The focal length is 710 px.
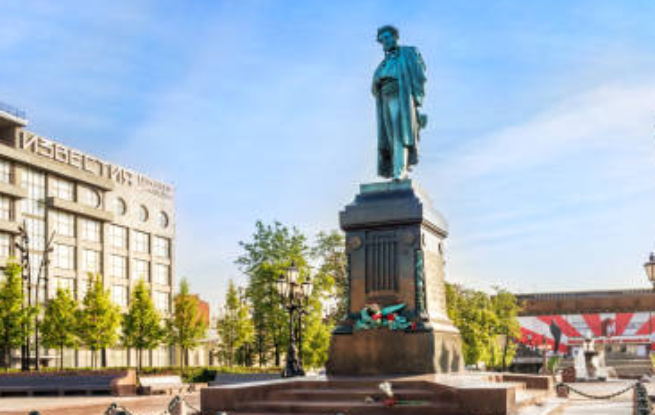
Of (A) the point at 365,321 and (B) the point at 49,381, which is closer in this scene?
(A) the point at 365,321

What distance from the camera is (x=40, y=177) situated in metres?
66.4

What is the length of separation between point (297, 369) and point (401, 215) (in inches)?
339

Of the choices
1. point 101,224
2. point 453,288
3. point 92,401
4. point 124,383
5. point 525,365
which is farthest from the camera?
point 101,224

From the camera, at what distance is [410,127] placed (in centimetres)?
1856

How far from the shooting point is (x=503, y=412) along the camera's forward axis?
41.6ft

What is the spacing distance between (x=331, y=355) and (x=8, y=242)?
52.2 metres

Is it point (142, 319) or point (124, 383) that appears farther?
point (142, 319)

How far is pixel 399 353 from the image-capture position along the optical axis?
1626 cm

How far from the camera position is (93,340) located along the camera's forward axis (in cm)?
5348

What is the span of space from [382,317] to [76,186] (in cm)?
5968

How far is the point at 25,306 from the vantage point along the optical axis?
5232cm

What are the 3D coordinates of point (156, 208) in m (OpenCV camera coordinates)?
(-18.79, 0.21, 81.29)

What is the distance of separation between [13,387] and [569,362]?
118ft

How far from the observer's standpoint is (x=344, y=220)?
1773 cm

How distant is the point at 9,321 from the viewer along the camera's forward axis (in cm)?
4658

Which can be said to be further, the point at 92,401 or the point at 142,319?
the point at 142,319

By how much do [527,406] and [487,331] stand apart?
38.9m

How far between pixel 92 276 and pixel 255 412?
47999 mm

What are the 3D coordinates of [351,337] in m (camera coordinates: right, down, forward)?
(0.59, 3.10, 16.81)

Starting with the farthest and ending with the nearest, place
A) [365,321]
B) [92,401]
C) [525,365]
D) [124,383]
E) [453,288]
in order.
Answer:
[453,288]
[525,365]
[124,383]
[92,401]
[365,321]

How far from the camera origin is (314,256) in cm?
4504

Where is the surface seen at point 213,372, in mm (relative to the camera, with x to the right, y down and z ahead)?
(-6645, 9792, 42196)
